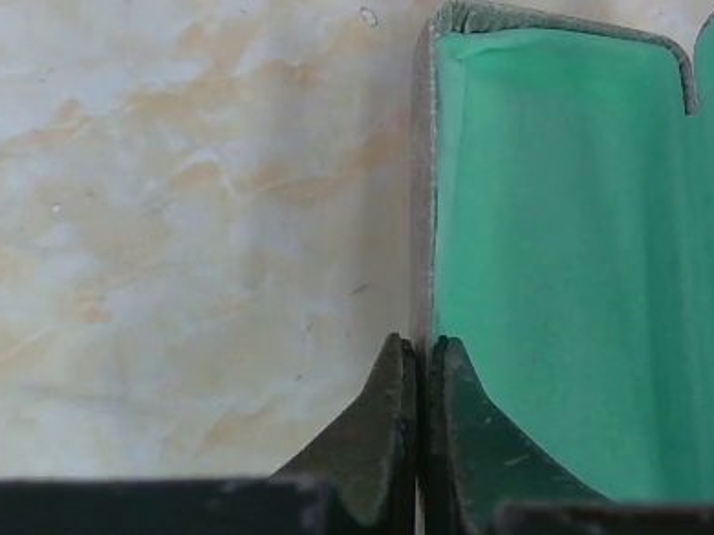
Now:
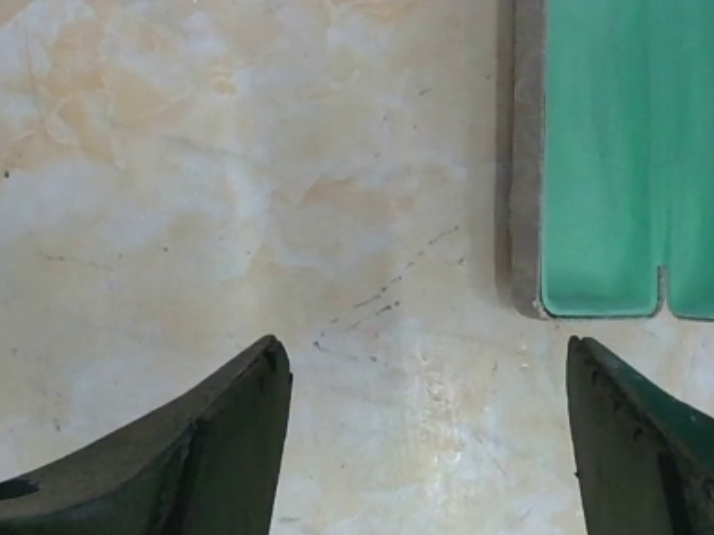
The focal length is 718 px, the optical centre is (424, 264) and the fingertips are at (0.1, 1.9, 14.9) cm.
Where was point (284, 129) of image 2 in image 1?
[175, 357]
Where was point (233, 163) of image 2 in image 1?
[109, 409]
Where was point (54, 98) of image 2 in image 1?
out of view
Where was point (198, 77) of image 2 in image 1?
[62, 306]
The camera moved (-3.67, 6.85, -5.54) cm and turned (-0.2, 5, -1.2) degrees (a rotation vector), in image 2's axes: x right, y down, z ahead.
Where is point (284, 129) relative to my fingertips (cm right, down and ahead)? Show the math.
Same point in image 1: (175, 357)
Lens distortion: small
With the camera's turn undone = (175, 357) rotated by (0.2, -5, 1.2) degrees = (101, 352)
Shift in y = 352 - 129 = 223 px
Pixels from centre = 352 - 264 = 88 px
Depth = (focal length * move down - pixels from centre * move ahead) / shift = (718 * 6.85 - 88 * (-5.54)) / 223 = (4918.3 - (-487.52)) / 223 = 5405.82 / 223 = 24.2 cm
Right of the camera = (x - centre x) * depth / focal length = (284 - 424) * 24.2 / 718 = -4.7 cm
Down from the camera = (y - centre y) * depth / focal length = (129 - 264) * 24.2 / 718 = -4.6 cm
Offset = (right, down, depth) - fingertips = (-4.7, -4.6, 24.2) - (0.1, 1.9, 14.9) = (-4.8, -6.5, 9.3) cm
Is that point where the fingertips would close? no
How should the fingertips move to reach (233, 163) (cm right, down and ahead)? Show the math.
Same point in image 1: (109, 409)
Lens distortion: small
With the camera's turn undone = (109, 409) rotated by (0.2, -5, 1.2) degrees = (28, 405)
Shift in y = 405 - 163 = 242 px
Pixels from centre = 405 - 264 = 141 px
Depth = (focal length * move down - pixels from centre * move ahead) / shift = (718 * 6.85 - 141 * (-5.54)) / 242 = (4918.3 - (-781.14)) / 242 = 5699.44 / 242 = 23.6 cm
Right of the camera = (x - centre x) * depth / focal length = (233 - 424) * 23.6 / 718 = -6.3 cm
Down from the camera = (y - centre y) * depth / focal length = (163 - 264) * 23.6 / 718 = -3.3 cm
Offset = (right, down, depth) - fingertips = (-6.3, -3.3, 23.6) - (0.1, 1.9, 14.9) = (-6.4, -5.2, 8.7) cm
Is that point where the fingertips would close? no
